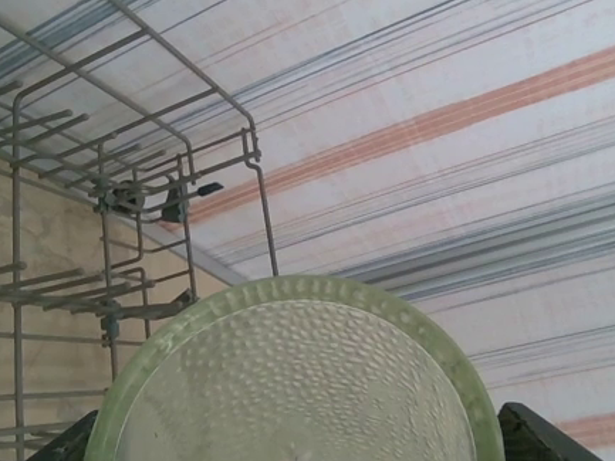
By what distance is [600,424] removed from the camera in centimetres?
66.1

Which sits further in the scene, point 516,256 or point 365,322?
point 516,256

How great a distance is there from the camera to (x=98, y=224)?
516mm

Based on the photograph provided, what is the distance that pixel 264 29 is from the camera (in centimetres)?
42.6

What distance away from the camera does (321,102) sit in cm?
50.7

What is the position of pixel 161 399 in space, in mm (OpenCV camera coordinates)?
(-24, 28, 90)

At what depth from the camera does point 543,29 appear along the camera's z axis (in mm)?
458

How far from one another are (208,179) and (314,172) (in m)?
0.114

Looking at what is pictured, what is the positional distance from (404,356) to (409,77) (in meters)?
0.434

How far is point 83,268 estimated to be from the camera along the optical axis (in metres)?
0.480

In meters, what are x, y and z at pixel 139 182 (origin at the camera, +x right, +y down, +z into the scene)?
(-0.161, -0.046, 0.530)

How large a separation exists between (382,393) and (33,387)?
37.3cm

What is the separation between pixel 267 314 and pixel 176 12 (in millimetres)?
364

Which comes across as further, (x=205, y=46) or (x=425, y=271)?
(x=425, y=271)

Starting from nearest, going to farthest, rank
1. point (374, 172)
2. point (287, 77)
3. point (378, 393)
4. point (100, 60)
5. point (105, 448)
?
1. point (105, 448)
2. point (378, 393)
3. point (100, 60)
4. point (287, 77)
5. point (374, 172)

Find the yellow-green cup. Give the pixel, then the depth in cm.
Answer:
(271, 375), 10.5 cm

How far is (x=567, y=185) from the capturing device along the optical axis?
675 mm

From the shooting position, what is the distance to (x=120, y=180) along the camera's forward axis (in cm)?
53.3
